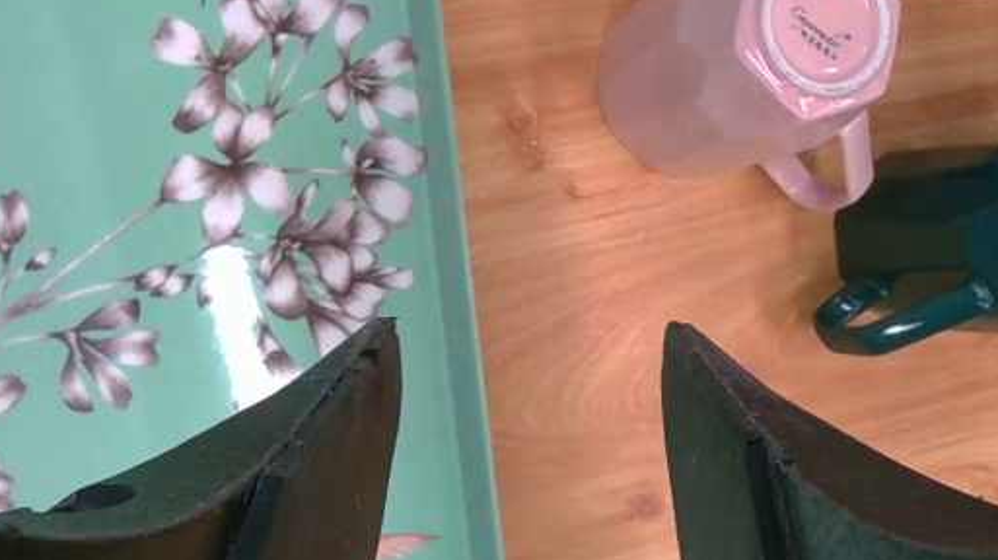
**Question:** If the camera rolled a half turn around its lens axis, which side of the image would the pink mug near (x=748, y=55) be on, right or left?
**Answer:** left

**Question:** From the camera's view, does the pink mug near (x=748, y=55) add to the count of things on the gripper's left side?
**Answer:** no

